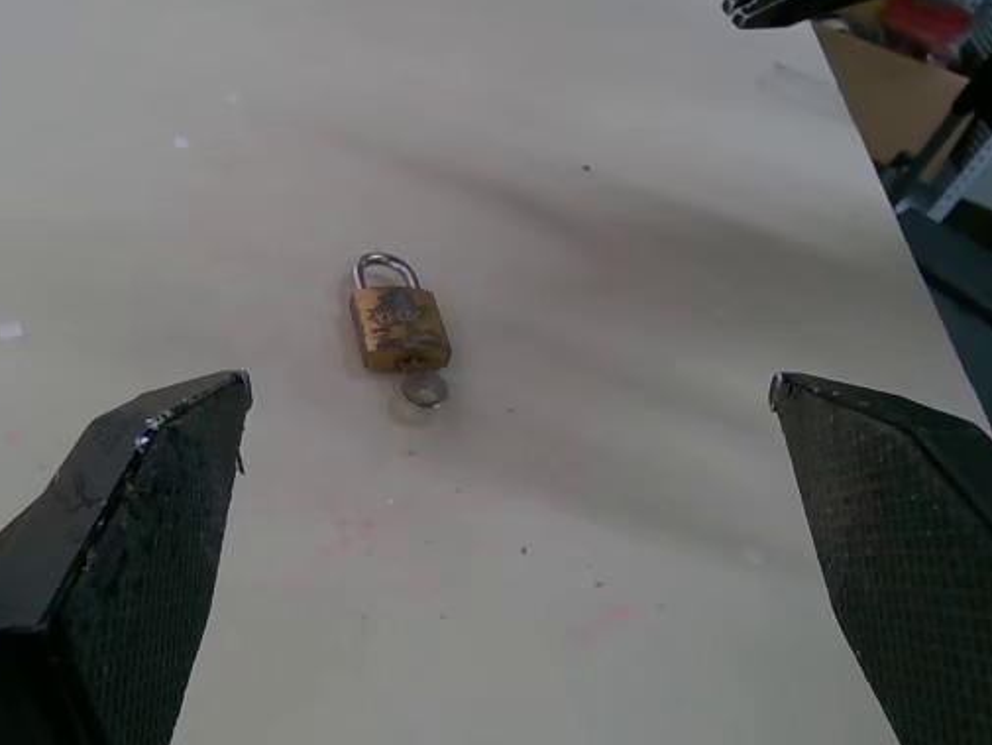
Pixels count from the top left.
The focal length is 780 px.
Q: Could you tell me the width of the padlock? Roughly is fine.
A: Edge to edge, the padlock spans 22 mm.
